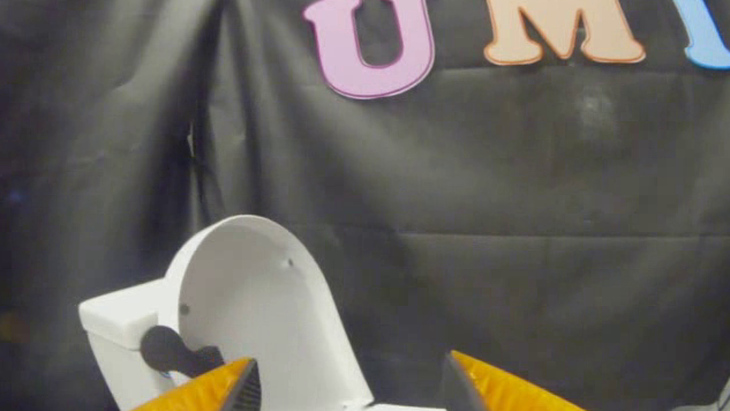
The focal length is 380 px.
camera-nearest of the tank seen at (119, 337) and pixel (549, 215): tank seen at (119, 337)
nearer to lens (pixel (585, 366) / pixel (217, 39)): pixel (585, 366)
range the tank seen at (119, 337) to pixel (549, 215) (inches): 29.3
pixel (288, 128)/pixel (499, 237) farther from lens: pixel (288, 128)
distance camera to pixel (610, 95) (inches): 24.7
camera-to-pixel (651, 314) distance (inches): 24.1
